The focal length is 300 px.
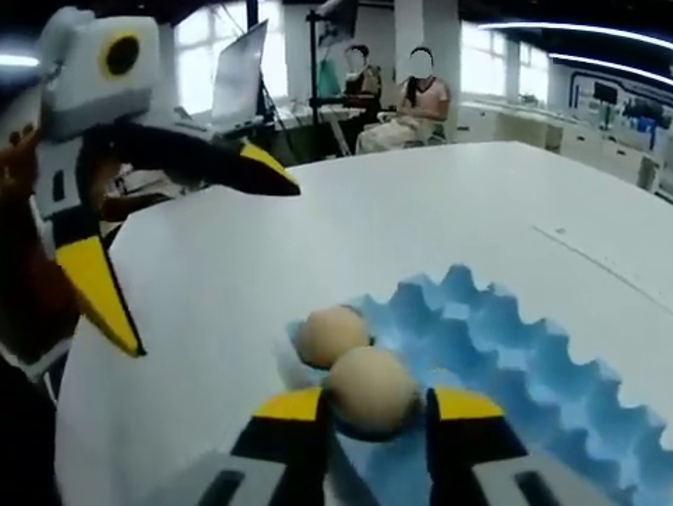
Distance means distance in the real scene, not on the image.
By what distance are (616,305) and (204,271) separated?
427 mm

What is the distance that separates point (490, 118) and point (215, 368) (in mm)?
3228

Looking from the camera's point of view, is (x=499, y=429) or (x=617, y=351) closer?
(x=499, y=429)

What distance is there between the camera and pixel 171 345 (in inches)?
8.22

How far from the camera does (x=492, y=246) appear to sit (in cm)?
29.3

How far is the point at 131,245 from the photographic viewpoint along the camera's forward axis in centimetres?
37.9

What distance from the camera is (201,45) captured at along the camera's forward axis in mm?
3071

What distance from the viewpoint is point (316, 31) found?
1.546m

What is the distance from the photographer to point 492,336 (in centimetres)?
16.8

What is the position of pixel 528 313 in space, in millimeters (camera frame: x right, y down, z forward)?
(156, 51, 200)

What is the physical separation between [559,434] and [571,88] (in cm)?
767.6

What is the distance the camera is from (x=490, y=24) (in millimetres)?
3701

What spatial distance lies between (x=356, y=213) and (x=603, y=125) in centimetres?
566.9

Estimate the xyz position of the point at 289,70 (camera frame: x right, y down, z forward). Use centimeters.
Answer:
(-79.2, -271.7, 377.1)

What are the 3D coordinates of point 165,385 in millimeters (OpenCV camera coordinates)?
(-130, 95, 175)

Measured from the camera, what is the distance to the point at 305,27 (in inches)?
137.90

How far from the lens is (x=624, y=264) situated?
0.227 m

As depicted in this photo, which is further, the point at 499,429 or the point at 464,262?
the point at 464,262

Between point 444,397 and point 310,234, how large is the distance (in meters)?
0.276

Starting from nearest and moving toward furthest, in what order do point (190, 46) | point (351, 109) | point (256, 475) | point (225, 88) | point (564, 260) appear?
point (256, 475) < point (564, 260) < point (225, 88) < point (351, 109) < point (190, 46)

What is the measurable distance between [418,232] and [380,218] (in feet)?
0.192

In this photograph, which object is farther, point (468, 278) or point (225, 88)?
point (225, 88)

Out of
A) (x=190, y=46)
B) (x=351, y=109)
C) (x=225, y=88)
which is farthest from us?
(x=190, y=46)
